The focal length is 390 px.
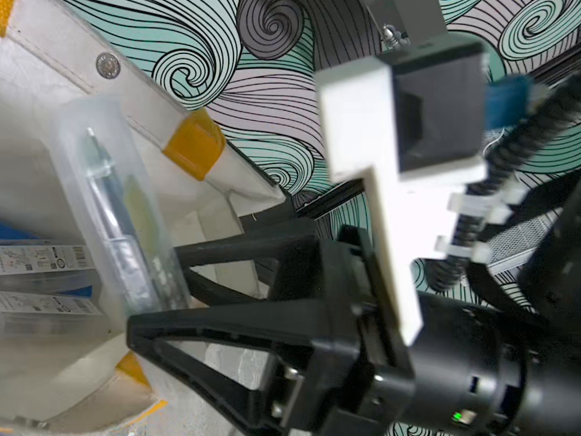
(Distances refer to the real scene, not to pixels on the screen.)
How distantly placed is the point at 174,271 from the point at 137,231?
3.0 cm

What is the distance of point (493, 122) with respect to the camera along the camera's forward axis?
130mm

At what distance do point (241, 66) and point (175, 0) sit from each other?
0.138 metres

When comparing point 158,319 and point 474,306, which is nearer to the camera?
point 158,319

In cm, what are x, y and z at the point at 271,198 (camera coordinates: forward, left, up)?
(31.1, 1.8, 1.3)

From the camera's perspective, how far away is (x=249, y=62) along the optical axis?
0.622m

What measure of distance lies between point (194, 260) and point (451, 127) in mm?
121

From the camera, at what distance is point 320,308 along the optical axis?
14.4cm

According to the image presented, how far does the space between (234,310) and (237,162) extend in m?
0.170

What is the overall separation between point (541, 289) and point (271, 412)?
118 millimetres

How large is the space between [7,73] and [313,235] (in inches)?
7.35

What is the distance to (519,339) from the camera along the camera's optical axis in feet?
0.559

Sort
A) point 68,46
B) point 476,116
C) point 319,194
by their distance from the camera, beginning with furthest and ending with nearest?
point 319,194 > point 68,46 > point 476,116

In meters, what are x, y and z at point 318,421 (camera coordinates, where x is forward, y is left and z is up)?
(0.141, -0.010, -0.072)

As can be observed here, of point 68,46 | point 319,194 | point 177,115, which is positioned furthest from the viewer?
point 319,194

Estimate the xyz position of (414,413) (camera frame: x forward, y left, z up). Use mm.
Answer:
(158, -49, -74)

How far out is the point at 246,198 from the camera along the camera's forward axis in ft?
0.999

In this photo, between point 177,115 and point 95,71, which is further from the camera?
point 177,115

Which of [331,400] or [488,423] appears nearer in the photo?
[331,400]

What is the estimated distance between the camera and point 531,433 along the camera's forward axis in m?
0.160

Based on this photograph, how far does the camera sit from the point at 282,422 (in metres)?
0.145

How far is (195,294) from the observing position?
19.6 cm

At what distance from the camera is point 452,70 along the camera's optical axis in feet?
0.377
